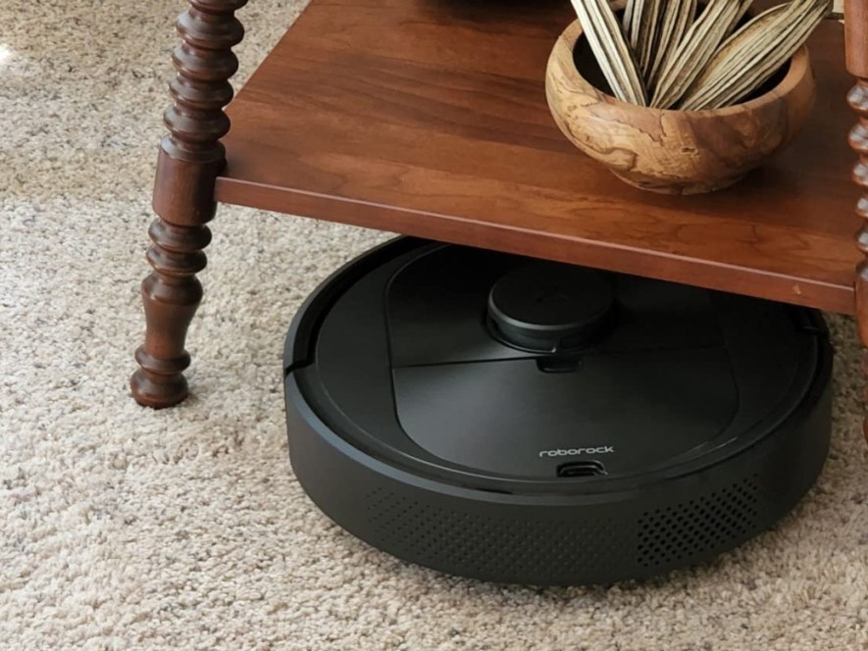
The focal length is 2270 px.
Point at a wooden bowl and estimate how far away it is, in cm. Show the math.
Pixel: (674, 131)
Opposite edges: (551, 112), (792, 137)
Size in pixels = √((792 - 551)² + (137 - 112)²) = 242 px
Actual size ≈ 14.7 cm
Depth = focal length × actual size / size in pixels = 2270 × 14.7 / 242 = 137.9 cm
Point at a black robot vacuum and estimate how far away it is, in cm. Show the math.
Pixel: (549, 415)
Opposite edges: (288, 394), (827, 434)
Size in pixels = √((827 - 288)² + (434 - 394)²) = 540 px
Actual size ≈ 34.7 cm
Depth = focal length × actual size / size in pixels = 2270 × 34.7 / 540 = 145.9 cm
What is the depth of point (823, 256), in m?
1.385
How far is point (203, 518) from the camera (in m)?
1.492
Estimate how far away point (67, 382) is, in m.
1.600
